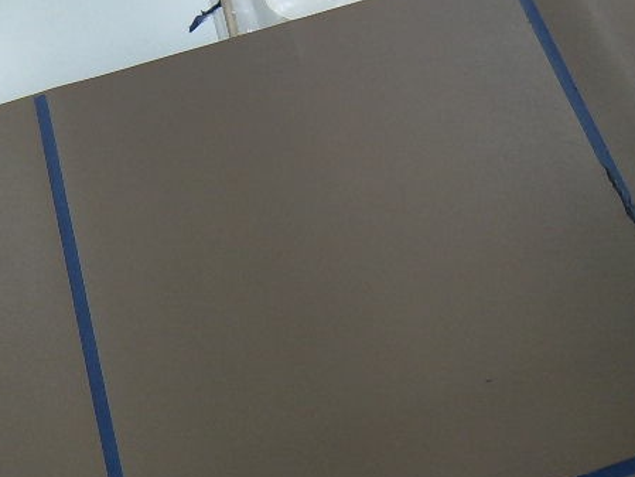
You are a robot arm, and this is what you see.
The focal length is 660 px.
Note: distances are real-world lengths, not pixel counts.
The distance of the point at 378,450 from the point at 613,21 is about 39 cm.
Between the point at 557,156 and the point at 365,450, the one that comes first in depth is the point at 365,450.
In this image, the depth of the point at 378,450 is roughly 43 cm.
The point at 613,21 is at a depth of 54 cm.
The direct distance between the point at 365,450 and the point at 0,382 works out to 26 cm.
